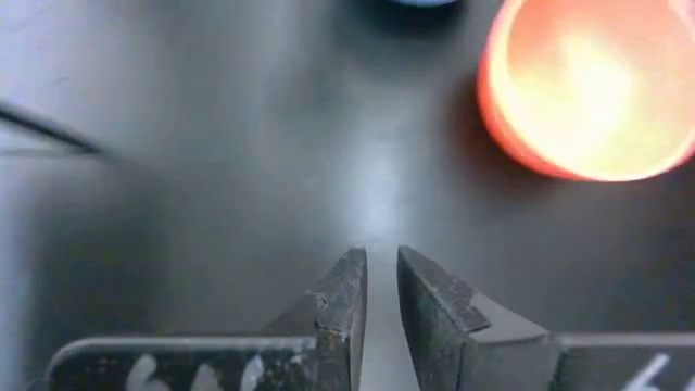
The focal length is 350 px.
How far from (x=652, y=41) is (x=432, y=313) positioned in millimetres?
304

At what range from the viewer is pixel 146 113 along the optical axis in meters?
0.267

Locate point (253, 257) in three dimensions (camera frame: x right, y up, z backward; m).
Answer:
(-0.072, -0.044, -0.262)

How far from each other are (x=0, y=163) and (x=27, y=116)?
39 mm

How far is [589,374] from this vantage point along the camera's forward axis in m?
0.036

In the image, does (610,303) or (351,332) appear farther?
(610,303)

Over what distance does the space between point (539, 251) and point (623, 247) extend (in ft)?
0.248

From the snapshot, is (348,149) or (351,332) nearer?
(351,332)

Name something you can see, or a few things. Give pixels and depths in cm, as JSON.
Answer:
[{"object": "red bowl", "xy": [592, 87], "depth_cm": 28.9}]

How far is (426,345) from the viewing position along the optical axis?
0.077 m

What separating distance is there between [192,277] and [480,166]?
23.9 cm

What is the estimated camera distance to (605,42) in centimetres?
27.4

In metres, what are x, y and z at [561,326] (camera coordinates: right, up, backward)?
(0.168, -0.102, -0.278)

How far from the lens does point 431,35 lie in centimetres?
29.6

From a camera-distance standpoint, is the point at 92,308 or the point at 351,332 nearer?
the point at 351,332

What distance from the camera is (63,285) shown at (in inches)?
9.77

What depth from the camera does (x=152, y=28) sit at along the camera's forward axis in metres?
0.275

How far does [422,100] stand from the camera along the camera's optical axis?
0.289 m
